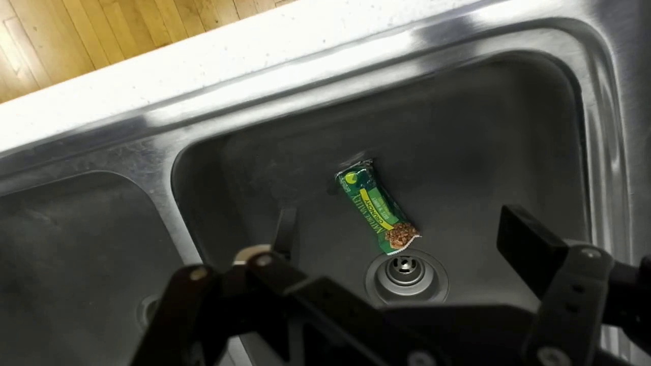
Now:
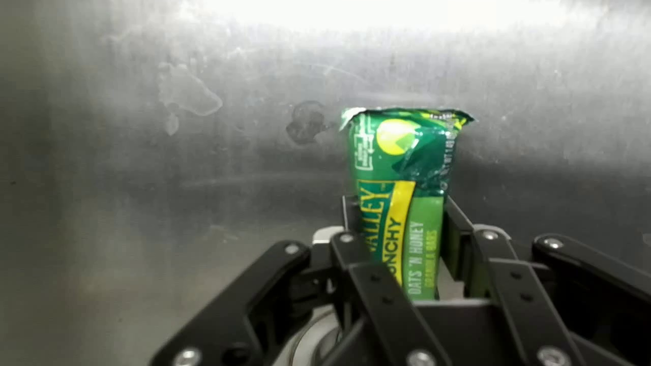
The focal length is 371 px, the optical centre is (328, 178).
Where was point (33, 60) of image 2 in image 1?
[230, 203]
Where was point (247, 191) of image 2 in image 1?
[319, 221]
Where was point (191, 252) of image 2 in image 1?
[305, 252]
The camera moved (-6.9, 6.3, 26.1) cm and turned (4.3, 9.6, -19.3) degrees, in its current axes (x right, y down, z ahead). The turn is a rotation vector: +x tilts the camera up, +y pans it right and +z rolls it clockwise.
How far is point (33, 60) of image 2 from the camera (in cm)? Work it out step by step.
Match in image 1: (230, 203)
Lens distortion: small
Corrected for the turn = (230, 203) rotated by (-4.3, -9.6, 19.3) degrees = (152, 186)
Parallax in y = 186 − 60 = 126 px
Pixels from centre = 186 − 178 = 8 px
Depth = (focal length × move down − pixels from centre × move ahead) ÷ parallax = (371 × 6.3 − 8 × 26.1) ÷ 126 = (2337.3 − 208.8) ÷ 126 = 2128.5 ÷ 126 = 16.9 cm
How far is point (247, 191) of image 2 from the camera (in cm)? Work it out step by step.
Match in image 1: (319, 221)
Lens distortion: small
Corrected for the turn = (319, 221) rotated by (-4.3, -9.6, 19.3) degrees = (238, 234)
Parallax in y = 234 − 191 = 43 px
Pixels from centre = 234 − 178 = 56 px
Depth = (focal length × move down − pixels from centre × move ahead) ÷ parallax = (371 × 6.3 − 56 × 26.1) ÷ 43 = (2337.3 − 1461.6) ÷ 43 = 875.7 ÷ 43 = 20.4 cm
